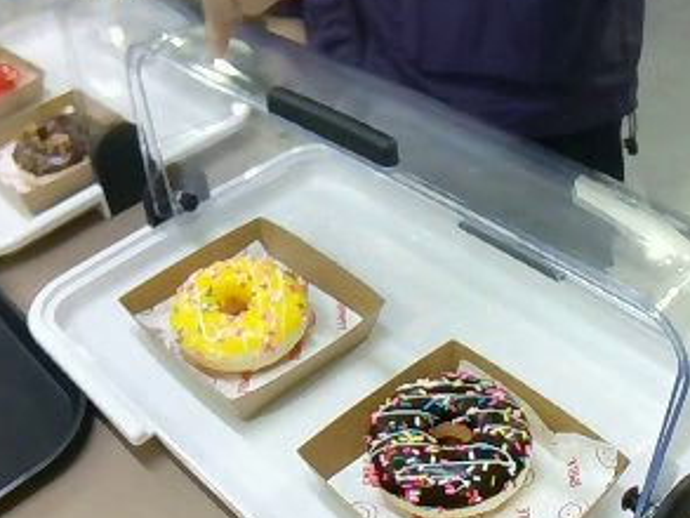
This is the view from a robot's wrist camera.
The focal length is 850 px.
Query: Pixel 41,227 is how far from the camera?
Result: Approximately 68.2 cm.
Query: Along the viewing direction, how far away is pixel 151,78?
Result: Approximately 62.5 cm.
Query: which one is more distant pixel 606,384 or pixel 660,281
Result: Pixel 606,384.
